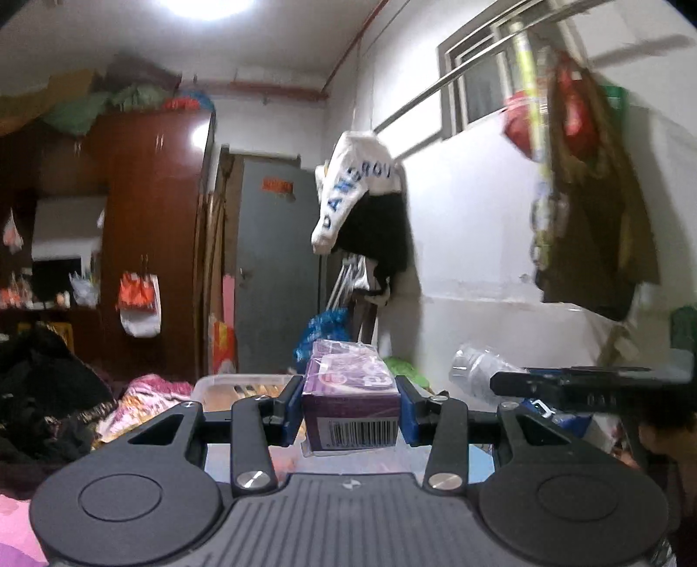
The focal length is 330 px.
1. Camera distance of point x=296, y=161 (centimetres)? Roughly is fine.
286 cm
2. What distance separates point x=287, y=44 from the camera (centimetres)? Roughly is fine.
216 cm
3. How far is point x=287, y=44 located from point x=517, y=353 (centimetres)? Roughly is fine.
301 cm
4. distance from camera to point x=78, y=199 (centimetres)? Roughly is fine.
208 cm
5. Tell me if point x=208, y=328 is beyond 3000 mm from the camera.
No
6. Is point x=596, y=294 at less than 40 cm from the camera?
No
